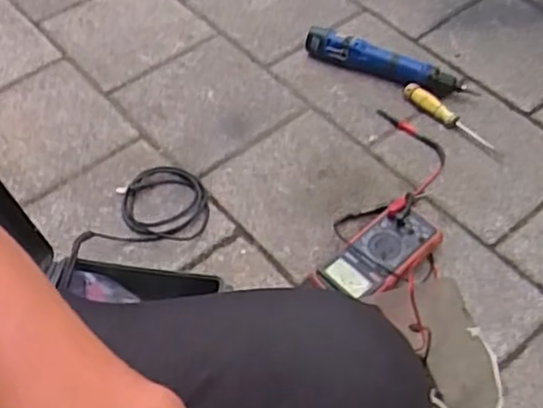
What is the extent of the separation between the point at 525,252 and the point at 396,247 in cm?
18.3

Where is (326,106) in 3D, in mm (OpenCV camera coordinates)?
(91, -161, 1113)

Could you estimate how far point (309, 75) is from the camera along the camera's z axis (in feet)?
3.86

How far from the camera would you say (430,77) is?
3.631 ft

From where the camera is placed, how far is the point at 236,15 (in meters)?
1.27

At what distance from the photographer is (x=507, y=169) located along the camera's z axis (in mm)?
1023

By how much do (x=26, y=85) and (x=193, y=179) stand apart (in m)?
0.36

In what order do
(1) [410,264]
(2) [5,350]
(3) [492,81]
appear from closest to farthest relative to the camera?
(2) [5,350], (1) [410,264], (3) [492,81]

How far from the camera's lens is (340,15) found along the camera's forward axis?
124.9 centimetres

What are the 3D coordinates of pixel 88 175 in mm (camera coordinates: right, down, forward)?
(-284, -44, 1038)

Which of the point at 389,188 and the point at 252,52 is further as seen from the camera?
the point at 252,52

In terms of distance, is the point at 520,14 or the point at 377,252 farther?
the point at 520,14

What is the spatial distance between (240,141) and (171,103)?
5.54 inches

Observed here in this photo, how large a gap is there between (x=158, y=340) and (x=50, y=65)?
36.14 inches

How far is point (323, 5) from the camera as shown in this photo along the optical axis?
1262mm

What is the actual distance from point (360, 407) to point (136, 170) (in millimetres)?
766

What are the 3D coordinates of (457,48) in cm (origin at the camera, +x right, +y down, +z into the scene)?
(32.7, -27.3, 118.1)

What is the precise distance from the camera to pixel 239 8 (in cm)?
127.3

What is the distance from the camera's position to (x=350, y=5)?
1.26 metres

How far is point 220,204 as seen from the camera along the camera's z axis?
1.00 m

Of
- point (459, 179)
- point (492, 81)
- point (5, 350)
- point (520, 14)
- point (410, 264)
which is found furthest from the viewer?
point (520, 14)

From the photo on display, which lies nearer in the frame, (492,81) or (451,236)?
(451,236)

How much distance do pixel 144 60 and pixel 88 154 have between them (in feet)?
0.75
